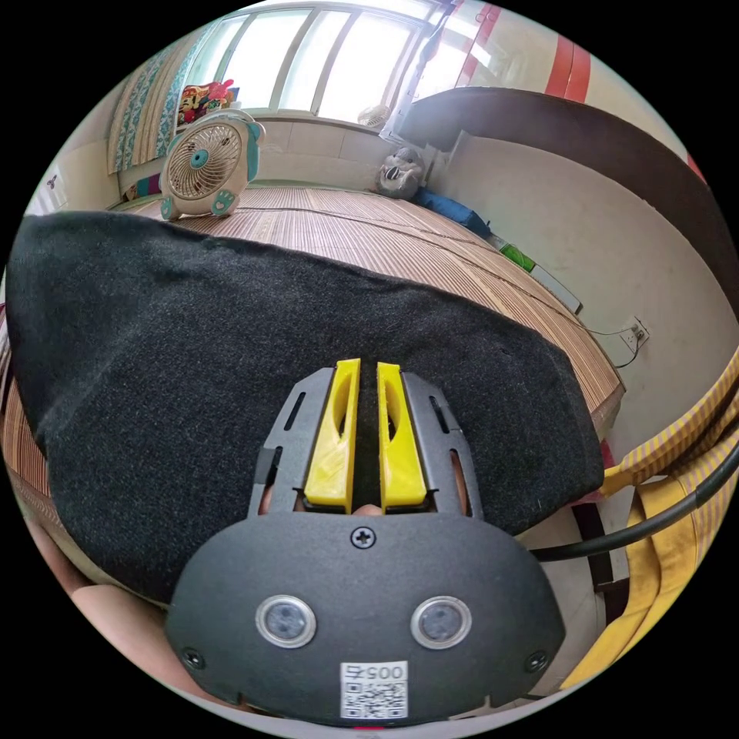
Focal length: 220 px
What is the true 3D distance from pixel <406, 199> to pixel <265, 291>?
about 156.6 centimetres

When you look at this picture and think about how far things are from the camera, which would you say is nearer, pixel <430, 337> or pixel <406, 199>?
pixel <430, 337>

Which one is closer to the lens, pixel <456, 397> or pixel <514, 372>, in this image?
pixel <456, 397>

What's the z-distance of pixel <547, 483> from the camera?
about 15.5 centimetres

